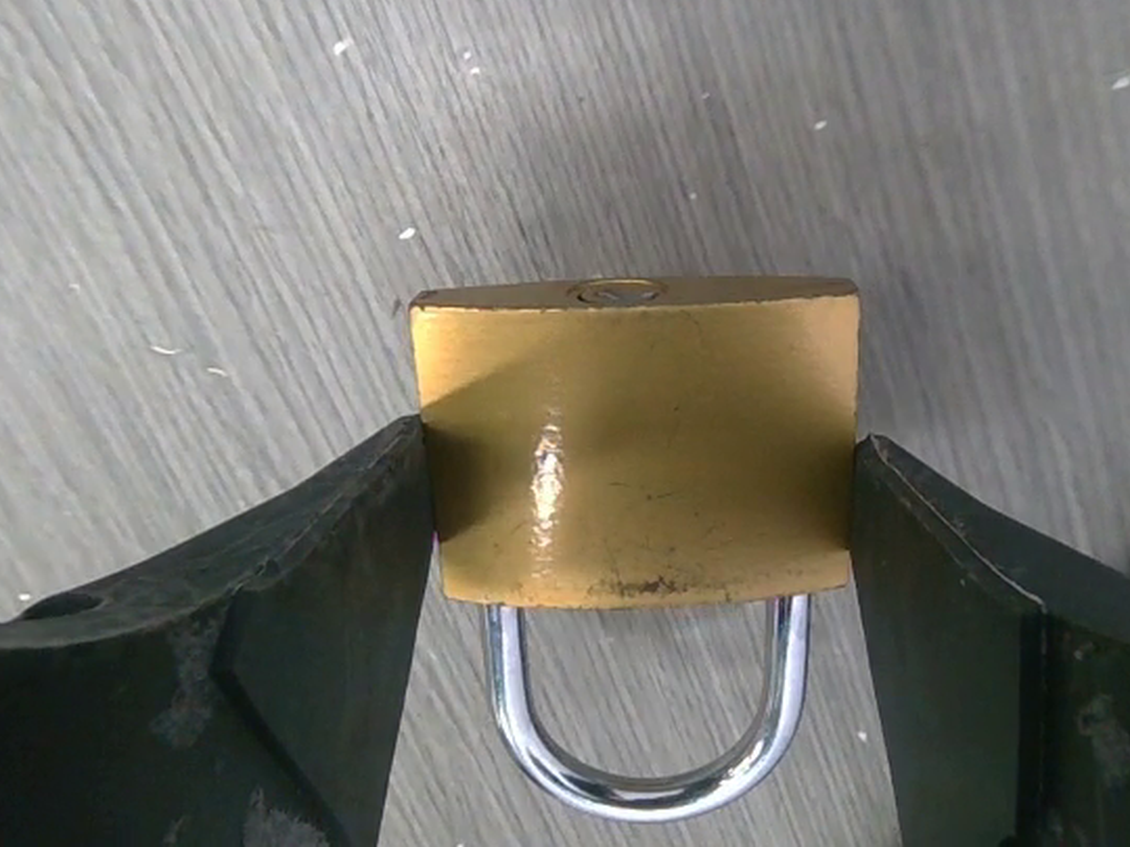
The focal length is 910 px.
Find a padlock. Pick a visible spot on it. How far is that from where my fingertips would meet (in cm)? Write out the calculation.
Where the fingertips would meet: at (643, 450), depth ≈ 14.9 cm
Padlock: at (635, 398), depth ≈ 12.9 cm
Forward = object depth − fingertip depth = 12.9 − 14.9 = -2.0 cm
Right of the fingertips ≈ -0.1 cm
Down from the fingertips ≈ -1.0 cm
Total distance = √(forward² + right² + down²) = √((-2.0)² + (-0.1)² + (-1.0)²) = 2.2 cm
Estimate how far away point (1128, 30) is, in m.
0.156
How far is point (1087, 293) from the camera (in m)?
0.171
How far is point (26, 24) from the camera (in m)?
0.159
